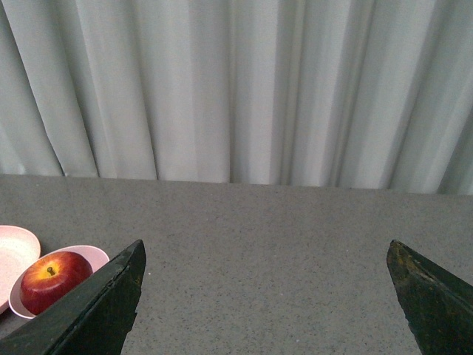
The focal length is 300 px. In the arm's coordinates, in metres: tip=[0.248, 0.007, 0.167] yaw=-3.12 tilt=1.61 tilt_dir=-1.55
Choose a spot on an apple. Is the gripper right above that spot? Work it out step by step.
Apple: pixel (60, 270)
Spot straight below the gripper: below the image
Offset right in the image ≈ -0.228 m
Offset up in the image ≈ 0.186 m
Image right, in the arm's axes = (cos(yaw), sin(yaw)) = (cos(-3.12), sin(-3.12)) = (-1.000, -0.022)
Image up, in the arm's axes = (-sin(yaw), cos(yaw)) = (0.022, -1.000)
Move = offset right × image right + offset up × image up = -0.228 × (-1.000, -0.022) + 0.186 × (0.022, -1.000) = (0.232, -0.181) m
Goal = tip + move = (0.248, 0.007) + (0.232, -0.181) = (0.480, -0.174) m
Distance to move = √(0.232² + (-0.181)²) = 0.294 m
Lined up (within 0.02 m)? 0.294 ≥ 0.02, so no
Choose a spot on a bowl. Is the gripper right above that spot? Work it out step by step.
Bowl: pixel (94, 255)
Spot straight below the gripper: below the image
Offset right in the image ≈ -0.228 m
Offset up in the image ≈ 0.260 m
Image right, in the arm's axes = (cos(yaw), sin(yaw)) = (cos(-3.12), sin(-3.12)) = (-1.000, -0.022)
Image up, in the arm's axes = (-sin(yaw), cos(yaw)) = (0.022, -1.000)
Move = offset right × image right + offset up × image up = -0.228 × (-1.000, -0.022) + 0.260 × (0.022, -1.000) = (0.234, -0.255) m
Goal = tip + move = (0.248, 0.007) + (0.234, -0.255) = (0.482, -0.248) m
Distance to move = √(0.234² + (-0.255)²) = 0.346 m
Lined up (within 0.02 m)? 0.346 ≥ 0.02, so no
